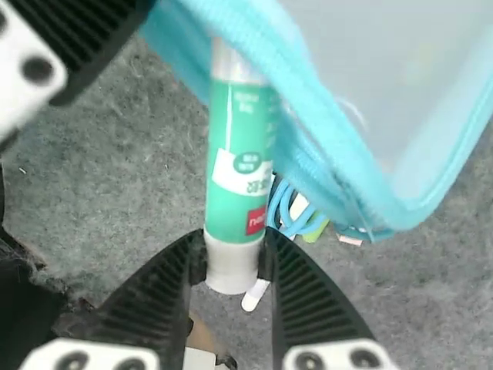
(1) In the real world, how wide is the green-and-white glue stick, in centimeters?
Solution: Around 2.1 centimeters, I'd say.
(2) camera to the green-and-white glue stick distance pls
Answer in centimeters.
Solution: It's 9.9 centimeters away.
